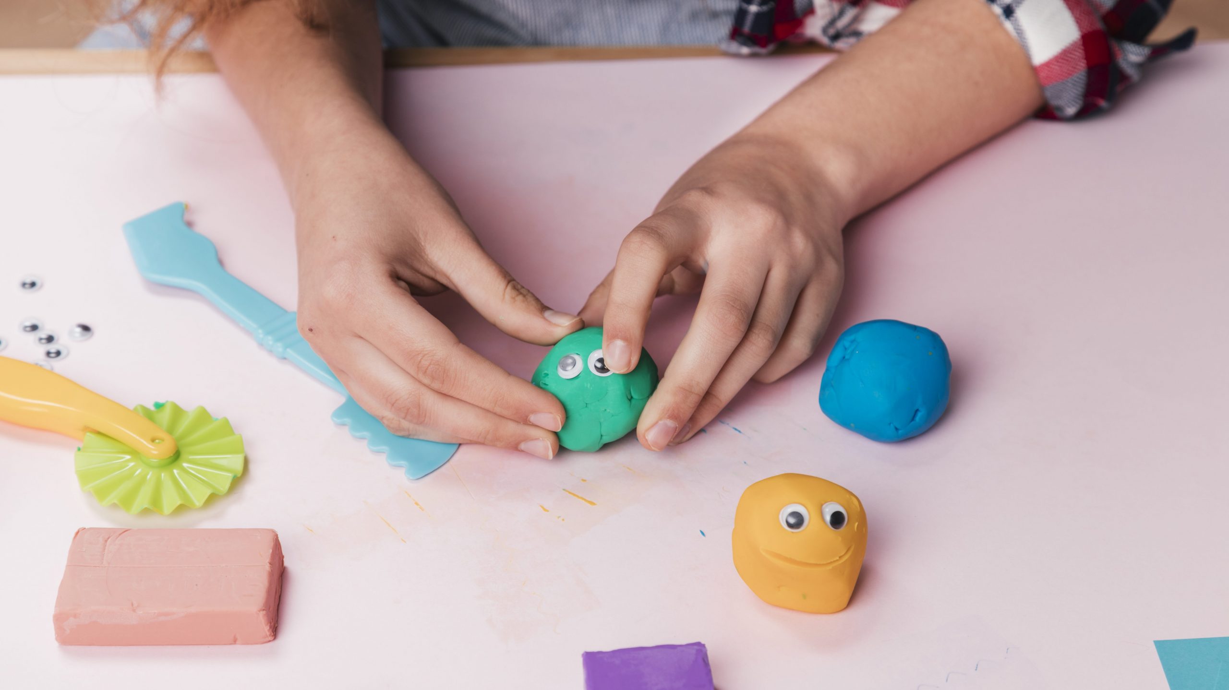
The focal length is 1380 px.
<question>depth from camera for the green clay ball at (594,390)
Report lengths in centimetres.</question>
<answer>Roughly 43.6 cm</answer>
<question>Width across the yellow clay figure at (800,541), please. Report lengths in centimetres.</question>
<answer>Roughly 4.3 cm</answer>
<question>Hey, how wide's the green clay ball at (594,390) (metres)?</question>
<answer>Roughly 0.037 m</answer>
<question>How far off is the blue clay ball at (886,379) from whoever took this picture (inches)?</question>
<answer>Roughly 17.3 in</answer>
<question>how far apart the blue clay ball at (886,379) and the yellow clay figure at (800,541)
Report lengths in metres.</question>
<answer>Roughly 0.072 m</answer>
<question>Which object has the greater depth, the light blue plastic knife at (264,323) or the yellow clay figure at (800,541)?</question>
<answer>The light blue plastic knife</answer>
